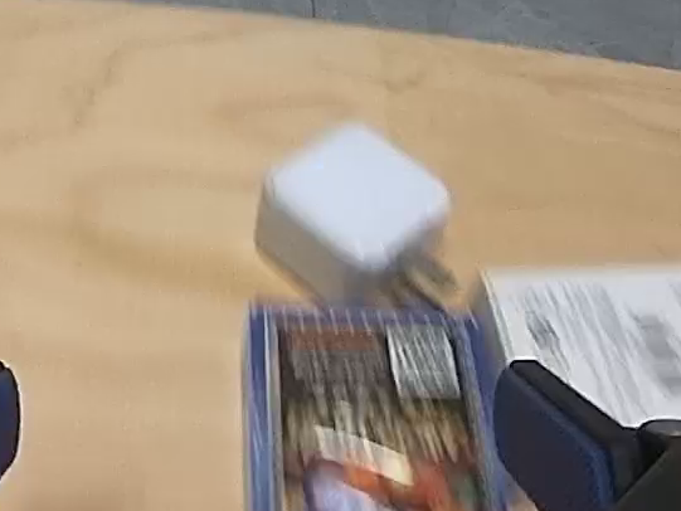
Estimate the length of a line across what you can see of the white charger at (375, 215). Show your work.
Physical size ≈ 5.2 cm
Opposite edges: (257, 212), (447, 218)
Size in the image = sqrt((447 - 257)^2 + (218 - 212)^2) = 190 px
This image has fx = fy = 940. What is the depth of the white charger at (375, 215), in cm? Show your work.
Depth = focal length * physical size / size in the image = 940 * 5.2 / 190 = 25.7 cm
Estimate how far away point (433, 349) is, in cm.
22.8
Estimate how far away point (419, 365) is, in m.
0.224
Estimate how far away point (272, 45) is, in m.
0.336
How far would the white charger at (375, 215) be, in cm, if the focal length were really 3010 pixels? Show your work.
Depth = focal length * physical size / size in the image = 3010 * 5.2 / 190 = 82.4 cm
